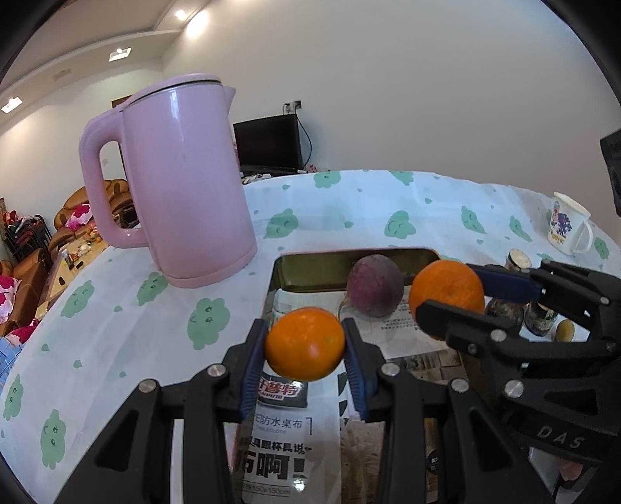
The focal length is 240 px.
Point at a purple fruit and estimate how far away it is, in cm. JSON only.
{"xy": [376, 280], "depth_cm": 17.3}
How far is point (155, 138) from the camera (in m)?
0.168
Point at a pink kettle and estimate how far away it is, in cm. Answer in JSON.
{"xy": [171, 132], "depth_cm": 17.2}
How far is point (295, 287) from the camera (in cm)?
23.1
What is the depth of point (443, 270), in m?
0.116
